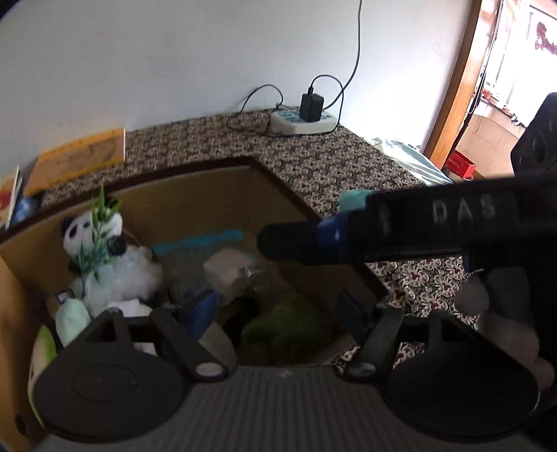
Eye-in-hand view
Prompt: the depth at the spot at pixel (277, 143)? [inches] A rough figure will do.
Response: roughly 22 in

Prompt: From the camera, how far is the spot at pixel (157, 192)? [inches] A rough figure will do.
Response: roughly 9 in

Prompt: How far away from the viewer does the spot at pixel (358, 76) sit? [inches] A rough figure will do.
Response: roughly 32 in

